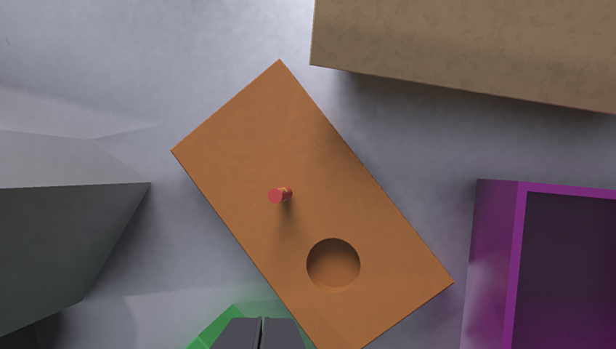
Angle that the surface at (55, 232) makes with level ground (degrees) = 90
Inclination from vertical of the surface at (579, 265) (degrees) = 90
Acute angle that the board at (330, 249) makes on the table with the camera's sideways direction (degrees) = 52
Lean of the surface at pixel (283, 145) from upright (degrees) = 90
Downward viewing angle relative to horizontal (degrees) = 81
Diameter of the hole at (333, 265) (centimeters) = 2
